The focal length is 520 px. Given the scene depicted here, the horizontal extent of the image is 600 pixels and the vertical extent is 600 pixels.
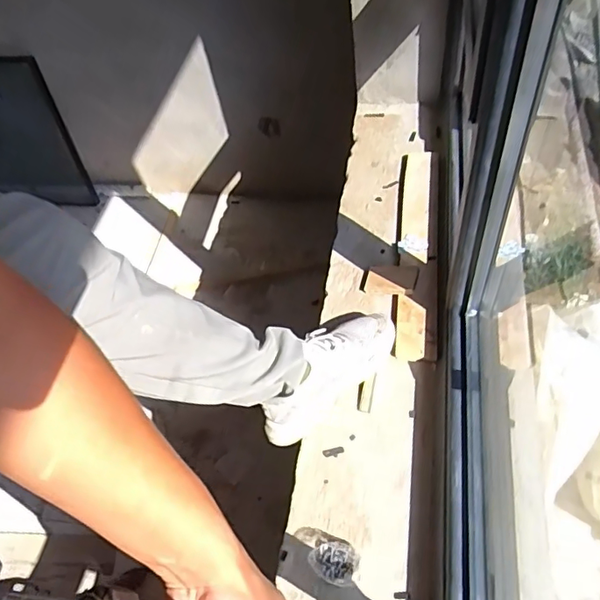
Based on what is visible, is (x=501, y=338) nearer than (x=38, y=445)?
No

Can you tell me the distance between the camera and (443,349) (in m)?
0.88

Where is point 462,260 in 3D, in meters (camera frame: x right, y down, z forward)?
(0.242, -0.059, 0.759)

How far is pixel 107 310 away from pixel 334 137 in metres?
1.41

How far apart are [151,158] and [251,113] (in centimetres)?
54.5

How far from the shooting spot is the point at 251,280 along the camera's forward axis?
2.00 meters

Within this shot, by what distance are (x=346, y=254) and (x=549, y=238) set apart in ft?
4.30

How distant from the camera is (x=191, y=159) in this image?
2.23 metres

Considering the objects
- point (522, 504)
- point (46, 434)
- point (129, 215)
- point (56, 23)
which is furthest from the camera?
point (129, 215)

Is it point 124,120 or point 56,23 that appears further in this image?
point 124,120

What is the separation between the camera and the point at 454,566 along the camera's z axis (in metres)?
0.66

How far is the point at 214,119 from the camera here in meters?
2.02

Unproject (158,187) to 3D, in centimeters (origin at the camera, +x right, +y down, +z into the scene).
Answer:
(-62.8, -50.0, 236.2)

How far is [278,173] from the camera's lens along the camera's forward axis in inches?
82.84

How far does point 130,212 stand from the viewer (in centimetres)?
237.5

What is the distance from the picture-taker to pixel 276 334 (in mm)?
803

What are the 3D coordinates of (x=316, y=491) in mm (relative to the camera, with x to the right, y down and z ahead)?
(27, 296, 797)

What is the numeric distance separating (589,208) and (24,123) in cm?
208.9

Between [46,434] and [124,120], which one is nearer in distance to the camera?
[46,434]

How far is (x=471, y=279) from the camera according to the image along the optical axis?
2.771 feet

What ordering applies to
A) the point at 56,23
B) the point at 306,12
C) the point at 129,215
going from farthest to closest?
the point at 129,215 > the point at 56,23 > the point at 306,12

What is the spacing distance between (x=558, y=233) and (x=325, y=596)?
5.763 feet

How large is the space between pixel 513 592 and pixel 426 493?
0.547 feet
